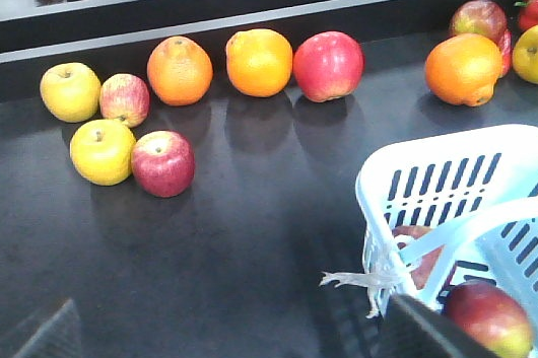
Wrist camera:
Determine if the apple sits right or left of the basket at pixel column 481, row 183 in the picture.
Left
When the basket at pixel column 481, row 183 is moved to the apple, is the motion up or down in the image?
Up
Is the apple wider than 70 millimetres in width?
Yes
